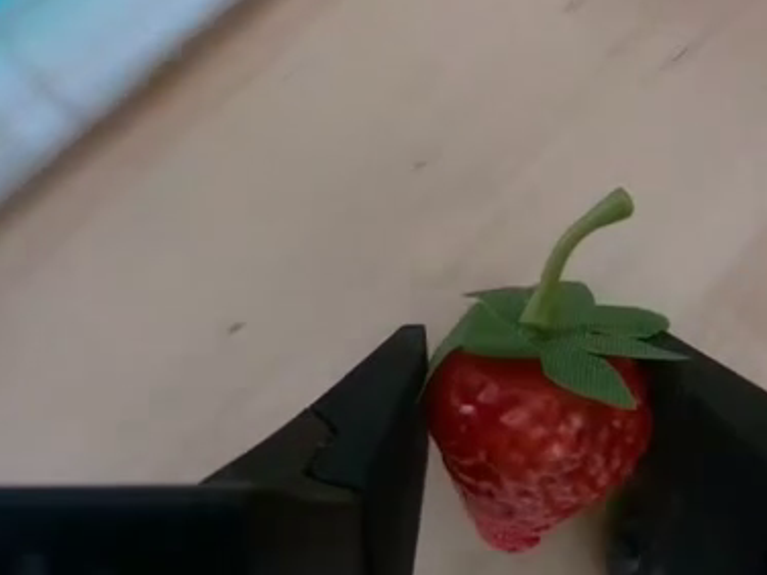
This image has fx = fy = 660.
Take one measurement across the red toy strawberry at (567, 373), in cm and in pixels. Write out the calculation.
Physical size ≈ 3.8 cm
Endpoints: (444, 463), (652, 312)
Apparent size = √((652 - 444)² + (463 - 312)²) = 257 px
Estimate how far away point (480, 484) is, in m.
0.087
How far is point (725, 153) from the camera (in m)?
0.133
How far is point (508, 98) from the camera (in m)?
0.134
